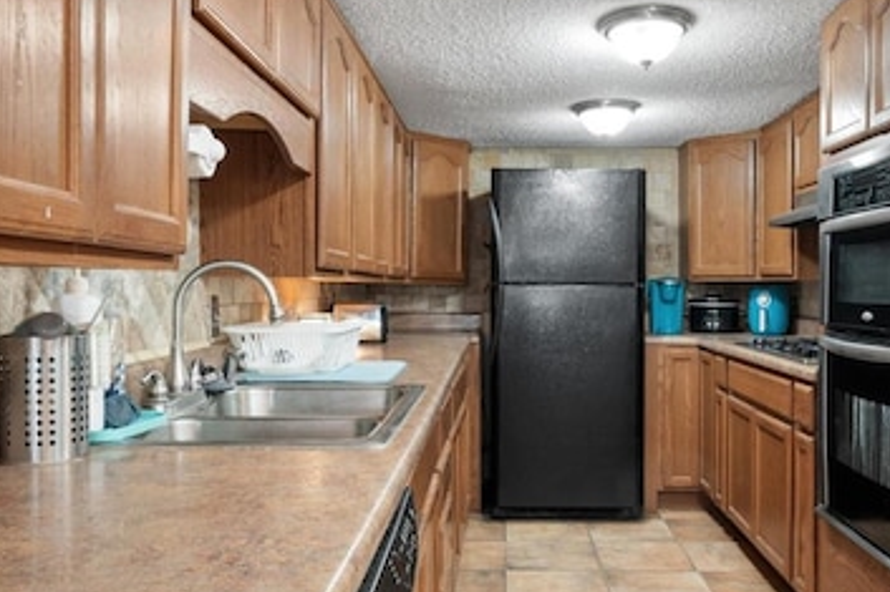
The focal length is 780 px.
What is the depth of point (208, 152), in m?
1.563
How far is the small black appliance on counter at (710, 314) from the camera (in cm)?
448.0
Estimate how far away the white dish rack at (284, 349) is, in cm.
220.9
